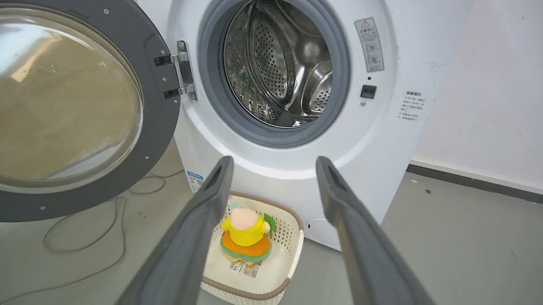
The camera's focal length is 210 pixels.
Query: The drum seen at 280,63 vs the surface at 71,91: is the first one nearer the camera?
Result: No
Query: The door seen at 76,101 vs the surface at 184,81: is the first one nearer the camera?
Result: Yes
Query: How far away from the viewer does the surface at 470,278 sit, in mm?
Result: About 534mm from the camera.
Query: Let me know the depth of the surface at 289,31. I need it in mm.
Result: Estimated at 701mm.
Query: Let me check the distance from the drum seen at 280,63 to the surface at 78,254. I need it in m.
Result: It comes to 0.917m.
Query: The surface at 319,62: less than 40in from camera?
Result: Yes
